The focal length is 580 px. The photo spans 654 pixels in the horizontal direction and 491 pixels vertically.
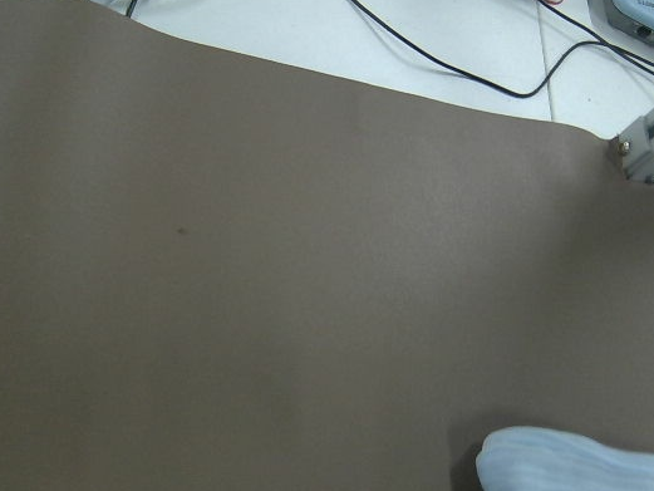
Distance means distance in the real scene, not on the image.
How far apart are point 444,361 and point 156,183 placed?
159 mm

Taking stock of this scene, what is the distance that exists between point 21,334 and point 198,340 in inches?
2.70

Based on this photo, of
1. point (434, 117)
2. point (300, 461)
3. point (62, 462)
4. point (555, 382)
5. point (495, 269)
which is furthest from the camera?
point (434, 117)

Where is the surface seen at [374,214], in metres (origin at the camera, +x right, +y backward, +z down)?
(0.024, -0.299, -0.016)

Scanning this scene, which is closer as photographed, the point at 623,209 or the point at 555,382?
the point at 555,382

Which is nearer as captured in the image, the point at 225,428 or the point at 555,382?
the point at 225,428

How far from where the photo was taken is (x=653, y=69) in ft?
1.930

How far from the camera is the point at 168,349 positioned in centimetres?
24.2

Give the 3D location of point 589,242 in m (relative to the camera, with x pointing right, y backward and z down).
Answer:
(0.146, -0.324, -0.001)

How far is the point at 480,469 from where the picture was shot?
0.250m

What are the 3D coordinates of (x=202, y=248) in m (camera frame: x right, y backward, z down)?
(-0.057, -0.267, 0.001)

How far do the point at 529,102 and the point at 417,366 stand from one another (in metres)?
0.344

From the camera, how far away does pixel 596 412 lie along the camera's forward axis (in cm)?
27.7

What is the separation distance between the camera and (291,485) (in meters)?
0.229

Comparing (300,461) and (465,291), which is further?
(465,291)

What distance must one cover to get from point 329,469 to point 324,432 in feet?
0.048

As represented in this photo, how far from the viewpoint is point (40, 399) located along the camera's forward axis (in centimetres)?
22.2

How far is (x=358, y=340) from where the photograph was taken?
0.869 ft

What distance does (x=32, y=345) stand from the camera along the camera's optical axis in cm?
23.0

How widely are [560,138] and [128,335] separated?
0.271 m

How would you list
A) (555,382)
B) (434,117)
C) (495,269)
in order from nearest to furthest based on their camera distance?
(555,382) → (495,269) → (434,117)

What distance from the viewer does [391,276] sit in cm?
28.5

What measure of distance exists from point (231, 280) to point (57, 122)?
0.112 meters
